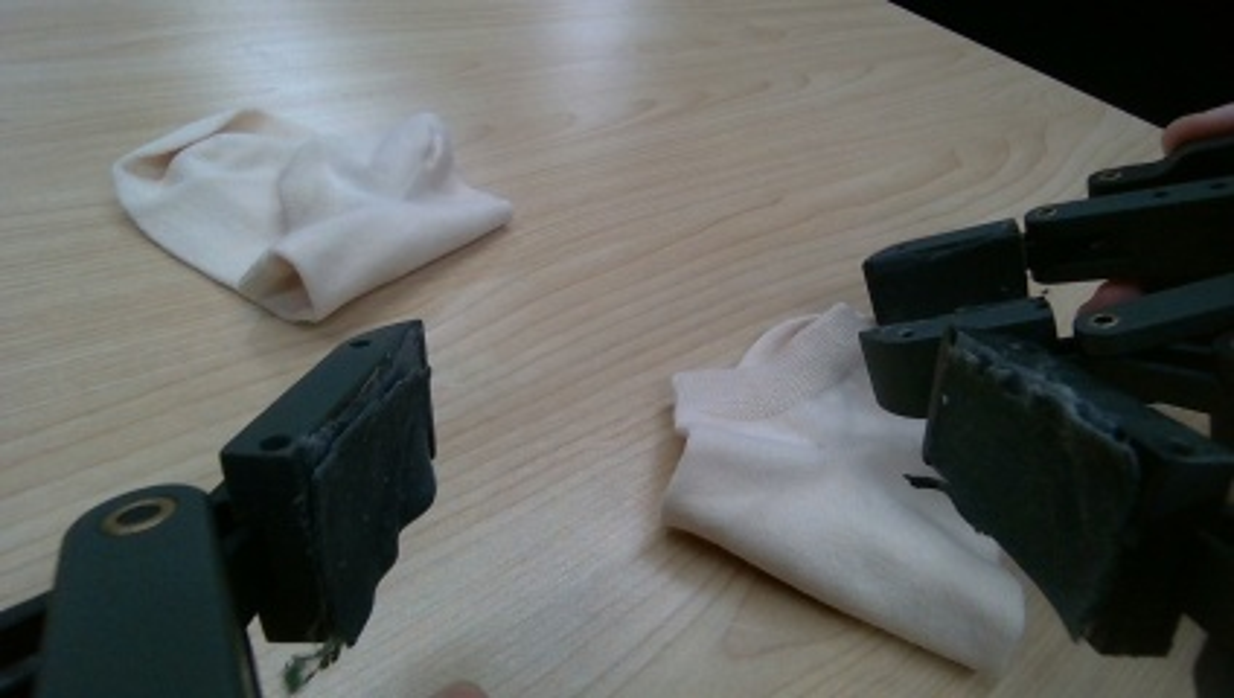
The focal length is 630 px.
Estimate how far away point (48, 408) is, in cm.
15.1
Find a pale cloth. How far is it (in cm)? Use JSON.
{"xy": [353, 216], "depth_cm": 18.4}
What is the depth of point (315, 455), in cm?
6.6
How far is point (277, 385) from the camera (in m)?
0.165
